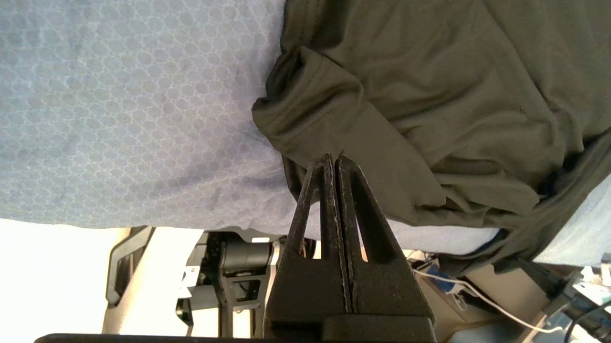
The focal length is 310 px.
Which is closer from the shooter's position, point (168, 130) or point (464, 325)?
point (168, 130)

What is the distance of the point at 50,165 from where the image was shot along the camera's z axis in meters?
0.180

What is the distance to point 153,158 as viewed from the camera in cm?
19.5

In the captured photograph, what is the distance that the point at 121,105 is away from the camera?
17.1cm

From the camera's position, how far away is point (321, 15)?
186 millimetres

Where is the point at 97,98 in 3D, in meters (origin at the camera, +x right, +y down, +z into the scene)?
(-0.111, -0.041, 0.165)

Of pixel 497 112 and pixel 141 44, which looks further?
pixel 497 112

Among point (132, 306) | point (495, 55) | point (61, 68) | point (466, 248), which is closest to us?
point (61, 68)

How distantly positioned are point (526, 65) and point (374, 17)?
170mm

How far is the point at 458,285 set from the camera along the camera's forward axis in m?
1.375

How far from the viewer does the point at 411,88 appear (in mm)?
237

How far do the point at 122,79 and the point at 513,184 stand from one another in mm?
364

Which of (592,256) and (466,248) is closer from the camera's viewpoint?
(466,248)

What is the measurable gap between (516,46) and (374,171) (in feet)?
0.524

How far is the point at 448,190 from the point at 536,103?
11.7 centimetres

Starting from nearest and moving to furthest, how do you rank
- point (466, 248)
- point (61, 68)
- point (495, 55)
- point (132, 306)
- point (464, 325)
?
point (61, 68) → point (495, 55) → point (466, 248) → point (132, 306) → point (464, 325)

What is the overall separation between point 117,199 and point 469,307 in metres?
1.474

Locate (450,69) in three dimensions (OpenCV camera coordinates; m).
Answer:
(0.115, -0.084, 0.244)

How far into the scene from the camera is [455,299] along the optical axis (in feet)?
4.372

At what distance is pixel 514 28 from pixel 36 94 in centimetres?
32.7

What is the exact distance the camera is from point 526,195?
1.141 feet

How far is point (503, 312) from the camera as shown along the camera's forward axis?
3.992 ft

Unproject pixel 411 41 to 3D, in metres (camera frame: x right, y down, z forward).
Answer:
(0.075, -0.096, 0.219)
